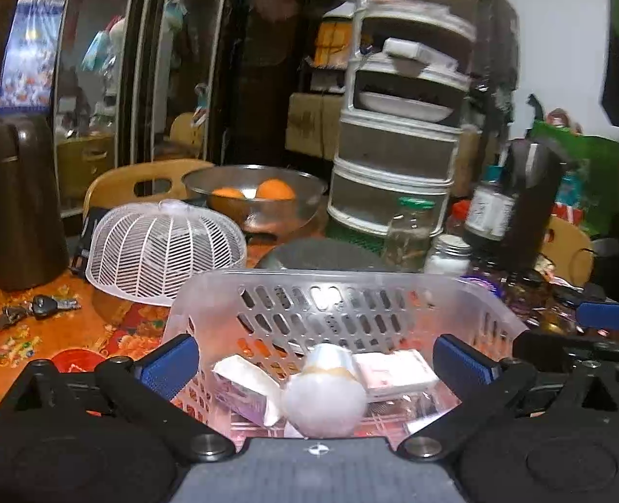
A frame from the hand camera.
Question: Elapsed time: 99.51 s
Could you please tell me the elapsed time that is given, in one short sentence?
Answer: The elapsed time is 99.51 s.

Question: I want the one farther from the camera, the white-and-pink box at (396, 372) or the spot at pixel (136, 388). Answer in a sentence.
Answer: As for the white-and-pink box at (396, 372) and the spot at pixel (136, 388), the farther away is the white-and-pink box at (396, 372).

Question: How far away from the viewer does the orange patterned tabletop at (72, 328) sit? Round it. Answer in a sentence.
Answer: Judging by eye, the orange patterned tabletop at (72, 328) is 38 cm from the camera.

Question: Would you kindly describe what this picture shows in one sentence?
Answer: A gripper with blue pads is in front of a translucent plastic basket holding a white rounded object and small boxes, on a cluttered table with a white dome cover, a bowl of orange fruit, jars and a stacked container tower behind it.

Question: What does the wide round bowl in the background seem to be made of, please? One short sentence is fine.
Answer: The bowl seems to be made of shiny metal.

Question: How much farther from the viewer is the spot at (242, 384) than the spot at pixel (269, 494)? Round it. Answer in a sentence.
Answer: The spot at (242, 384) is farther from the camera than the spot at pixel (269, 494) by 24 cm.

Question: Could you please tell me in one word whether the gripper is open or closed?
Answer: Open

